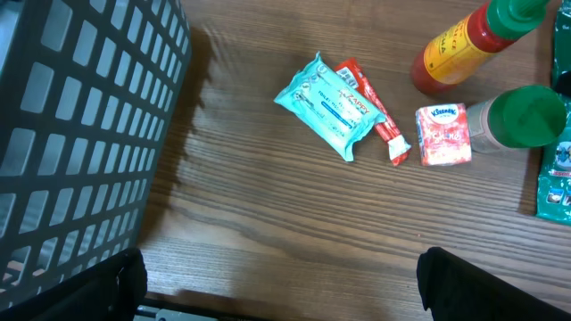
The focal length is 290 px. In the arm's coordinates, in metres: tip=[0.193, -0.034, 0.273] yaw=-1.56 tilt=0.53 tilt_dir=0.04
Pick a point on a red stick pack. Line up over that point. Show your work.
Red stick pack: pixel (350, 70)
Going straight down, the gripper lands at: (289, 202)
Gap right in the image ≈ 0.080 m
Gap up in the image ≈ 0.174 m
Image right, in the arm's axes = (cos(yaw), sin(yaw)) = (cos(-1.56), sin(-1.56)) = (0.011, -1.000)
Image up, in the arm's axes = (-sin(yaw), cos(yaw)) = (1.000, 0.011)
Move = gap right × image right + gap up × image up = 0.080 × (0.011, -1.000) + 0.174 × (1.000, 0.011) = (0.175, -0.078) m
New position = tip + move = (0.193, -0.034) + (0.175, -0.078) = (0.368, -0.112) m
Distance to move = √(0.175² + (-0.078)²) = 0.192 m
Lined up before the move (within 0.02 m)? 0.192 ≥ 0.02, so no
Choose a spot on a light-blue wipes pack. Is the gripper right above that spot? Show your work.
Light-blue wipes pack: pixel (318, 97)
Going straight down, the gripper lands at: (289, 202)
Gap right in the image ≈ 0.035 m
Gap up in the image ≈ 0.132 m
Image right, in the arm's axes = (cos(yaw), sin(yaw)) = (cos(-1.56), sin(-1.56)) = (0.011, -1.000)
Image up, in the arm's axes = (-sin(yaw), cos(yaw)) = (1.000, 0.011)
Move = gap right × image right + gap up × image up = 0.035 × (0.011, -1.000) + 0.132 × (1.000, 0.011) = (0.132, -0.034) m
New position = tip + move = (0.193, -0.034) + (0.132, -0.034) = (0.325, -0.068) m
Distance to move = √(0.132² + (-0.034)²) = 0.136 m
Lined up (within 0.02 m)? 0.136 ≥ 0.02, so no
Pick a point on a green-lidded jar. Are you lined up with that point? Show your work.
Green-lidded jar: pixel (518, 120)
Going straight down, the gripper lands at: (289, 202)
Gap right in the image ≈ 0.239 m
Gap up in the image ≈ 0.092 m
Image right, in the arm's axes = (cos(yaw), sin(yaw)) = (cos(-1.56), sin(-1.56)) = (0.011, -1.000)
Image up, in the arm's axes = (-sin(yaw), cos(yaw)) = (1.000, 0.011)
Move = gap right × image right + gap up × image up = 0.239 × (0.011, -1.000) + 0.092 × (1.000, 0.011) = (0.095, -0.238) m
New position = tip + move = (0.193, -0.034) + (0.095, -0.238) = (0.288, -0.272) m
Distance to move = √(0.095² + (-0.238)²) = 0.256 m
Lined up (within 0.02 m)? 0.256 ≥ 0.02, so no
